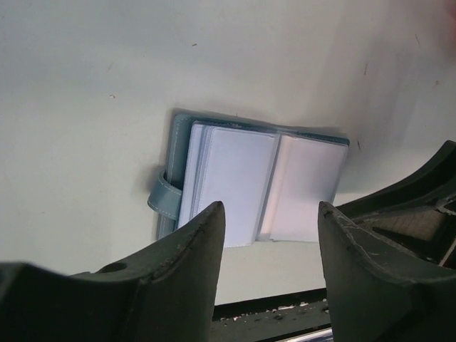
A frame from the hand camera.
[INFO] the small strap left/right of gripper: Left.
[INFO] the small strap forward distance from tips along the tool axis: 4.0 cm.
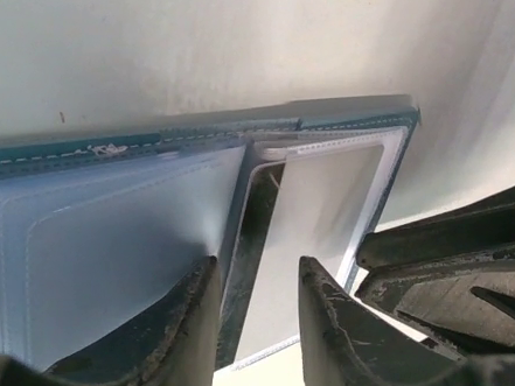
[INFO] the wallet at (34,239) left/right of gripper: Left.
